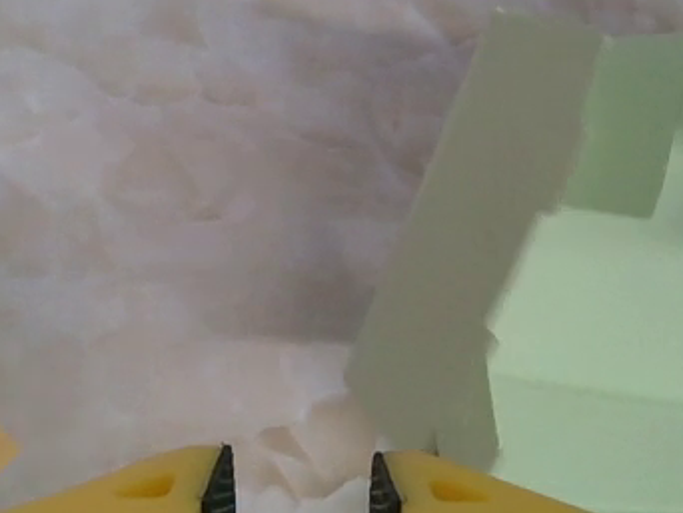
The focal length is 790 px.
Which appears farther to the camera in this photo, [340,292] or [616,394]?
[616,394]

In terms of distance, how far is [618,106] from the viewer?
17.4 centimetres

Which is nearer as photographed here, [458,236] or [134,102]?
[458,236]

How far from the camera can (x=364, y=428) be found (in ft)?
0.77

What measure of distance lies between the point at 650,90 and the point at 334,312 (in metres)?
0.11

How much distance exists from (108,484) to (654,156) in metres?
0.14

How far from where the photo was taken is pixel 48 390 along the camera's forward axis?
7.66 inches

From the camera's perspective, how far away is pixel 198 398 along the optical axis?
213mm

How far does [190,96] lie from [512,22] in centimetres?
11.4

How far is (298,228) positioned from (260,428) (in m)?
0.07

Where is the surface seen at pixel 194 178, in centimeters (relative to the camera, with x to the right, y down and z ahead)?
(-4.6, -2.4, 24.1)

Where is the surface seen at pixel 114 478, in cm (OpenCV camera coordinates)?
(-2.4, 2.3, 8.2)

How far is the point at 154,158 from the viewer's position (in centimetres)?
23.7

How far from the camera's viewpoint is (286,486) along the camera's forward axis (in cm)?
21.5

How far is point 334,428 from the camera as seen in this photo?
23.0 centimetres

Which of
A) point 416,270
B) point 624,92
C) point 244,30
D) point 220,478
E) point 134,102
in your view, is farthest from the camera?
point 244,30

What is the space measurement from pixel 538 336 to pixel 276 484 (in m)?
0.10

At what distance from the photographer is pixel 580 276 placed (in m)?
0.25

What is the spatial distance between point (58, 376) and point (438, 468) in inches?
5.41

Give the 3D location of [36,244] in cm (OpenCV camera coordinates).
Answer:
(-8.2, -0.3, 20.8)

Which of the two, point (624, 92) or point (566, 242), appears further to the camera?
point (566, 242)

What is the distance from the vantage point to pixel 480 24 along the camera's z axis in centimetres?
34.7

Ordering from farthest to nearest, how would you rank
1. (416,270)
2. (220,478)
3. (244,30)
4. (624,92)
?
1. (244,30)
2. (416,270)
3. (624,92)
4. (220,478)
